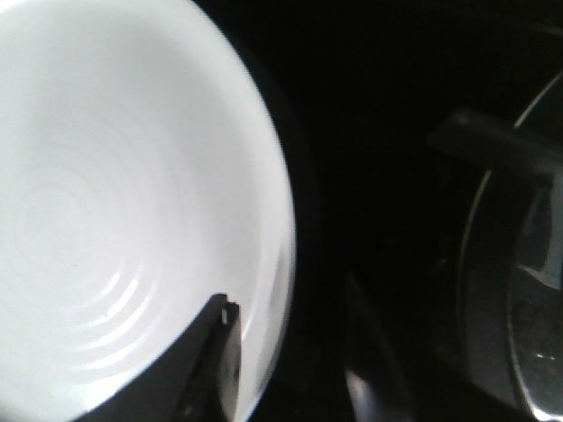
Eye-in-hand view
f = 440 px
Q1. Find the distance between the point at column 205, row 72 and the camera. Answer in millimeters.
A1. The point at column 205, row 72 sits about 138mm away.

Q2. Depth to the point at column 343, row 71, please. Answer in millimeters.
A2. That's 144mm.

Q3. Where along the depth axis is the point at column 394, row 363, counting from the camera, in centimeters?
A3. About 7.8cm from the camera.

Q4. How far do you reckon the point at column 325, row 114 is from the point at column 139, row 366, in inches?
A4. approx 4.3in

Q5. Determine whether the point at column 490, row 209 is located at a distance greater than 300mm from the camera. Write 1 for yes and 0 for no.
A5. 0

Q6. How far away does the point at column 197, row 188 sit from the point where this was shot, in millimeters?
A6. 149mm.

